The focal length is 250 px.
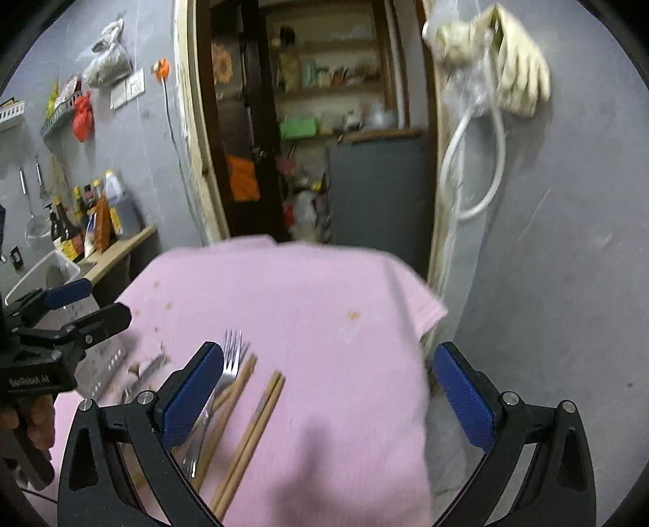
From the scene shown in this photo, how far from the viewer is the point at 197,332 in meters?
0.283

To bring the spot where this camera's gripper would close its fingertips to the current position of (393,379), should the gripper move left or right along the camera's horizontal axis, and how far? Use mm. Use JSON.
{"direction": "right", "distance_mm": 62}

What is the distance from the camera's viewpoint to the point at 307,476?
0.143 m

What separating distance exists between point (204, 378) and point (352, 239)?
1.049 m

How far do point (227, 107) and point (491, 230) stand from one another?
1453 millimetres

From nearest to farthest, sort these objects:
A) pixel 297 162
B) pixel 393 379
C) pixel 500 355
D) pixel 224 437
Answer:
pixel 224 437 → pixel 393 379 → pixel 500 355 → pixel 297 162

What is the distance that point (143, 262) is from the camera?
2.595 feet

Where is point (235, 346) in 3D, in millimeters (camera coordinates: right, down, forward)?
(-103, 83, 264)

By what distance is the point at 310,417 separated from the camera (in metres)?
0.190

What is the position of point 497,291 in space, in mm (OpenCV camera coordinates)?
(474, 50, 572)

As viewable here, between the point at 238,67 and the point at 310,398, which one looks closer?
the point at 310,398

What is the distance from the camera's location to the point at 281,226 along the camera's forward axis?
1.538 m

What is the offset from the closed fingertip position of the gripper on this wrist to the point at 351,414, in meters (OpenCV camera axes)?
(0.020, 0.084, 0.059)

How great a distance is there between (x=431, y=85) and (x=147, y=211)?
0.980 m

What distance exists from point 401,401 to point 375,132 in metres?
1.032

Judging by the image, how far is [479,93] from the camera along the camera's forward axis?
33.1cm

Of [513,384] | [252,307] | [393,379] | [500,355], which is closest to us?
[393,379]

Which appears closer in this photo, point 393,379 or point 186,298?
point 393,379

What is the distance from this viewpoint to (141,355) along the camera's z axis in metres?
0.251

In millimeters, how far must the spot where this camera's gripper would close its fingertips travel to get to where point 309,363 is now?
125

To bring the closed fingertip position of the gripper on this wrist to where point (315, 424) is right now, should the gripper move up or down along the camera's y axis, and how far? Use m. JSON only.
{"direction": "down", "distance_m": 0.091}

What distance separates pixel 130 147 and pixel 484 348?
1.301 m

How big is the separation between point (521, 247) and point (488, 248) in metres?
0.168

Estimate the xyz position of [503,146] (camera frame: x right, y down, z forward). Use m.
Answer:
(0.389, -0.278, 0.393)

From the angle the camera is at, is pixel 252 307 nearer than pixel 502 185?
Yes

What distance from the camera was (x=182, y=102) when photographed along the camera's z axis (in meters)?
0.495

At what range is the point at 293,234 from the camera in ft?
5.425
